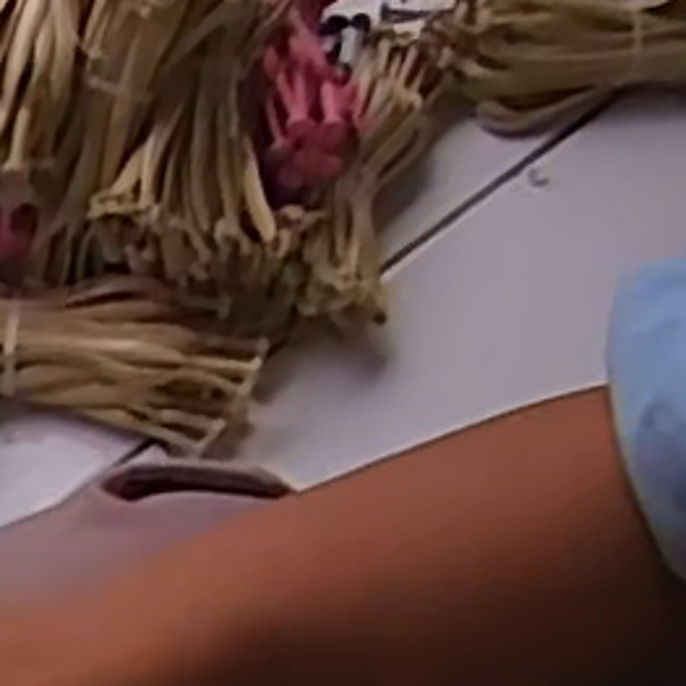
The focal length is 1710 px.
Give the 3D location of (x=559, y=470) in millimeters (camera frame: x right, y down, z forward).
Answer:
(48, 29, 385)

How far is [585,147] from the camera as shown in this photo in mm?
987

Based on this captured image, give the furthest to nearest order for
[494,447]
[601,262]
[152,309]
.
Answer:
[601,262] → [152,309] → [494,447]

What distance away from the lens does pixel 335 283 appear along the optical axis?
86.9 centimetres

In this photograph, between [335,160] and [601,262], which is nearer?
[335,160]

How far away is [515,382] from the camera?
0.942 metres

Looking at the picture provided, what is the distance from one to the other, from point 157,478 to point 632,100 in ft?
2.066

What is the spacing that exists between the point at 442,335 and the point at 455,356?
0.013 m

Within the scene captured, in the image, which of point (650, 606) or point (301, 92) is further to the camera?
point (301, 92)

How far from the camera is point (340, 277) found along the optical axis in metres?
0.868

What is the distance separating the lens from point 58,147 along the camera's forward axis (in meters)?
0.832

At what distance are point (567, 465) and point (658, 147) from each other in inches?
24.86

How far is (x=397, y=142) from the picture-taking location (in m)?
0.943

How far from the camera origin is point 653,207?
980 mm

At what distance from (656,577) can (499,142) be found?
0.612 meters

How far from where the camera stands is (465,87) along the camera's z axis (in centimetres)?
97.4

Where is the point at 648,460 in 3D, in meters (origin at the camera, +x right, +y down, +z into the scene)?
(0.067, 0.026, 0.381)

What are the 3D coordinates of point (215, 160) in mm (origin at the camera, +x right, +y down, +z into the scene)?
(-63, -90, 845)

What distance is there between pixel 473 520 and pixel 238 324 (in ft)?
1.691

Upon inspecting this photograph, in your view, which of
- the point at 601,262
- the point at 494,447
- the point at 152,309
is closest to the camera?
the point at 494,447

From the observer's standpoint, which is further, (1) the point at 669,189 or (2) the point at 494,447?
(1) the point at 669,189

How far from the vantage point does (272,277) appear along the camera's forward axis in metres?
0.875

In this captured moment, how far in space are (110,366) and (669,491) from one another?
50.2 centimetres
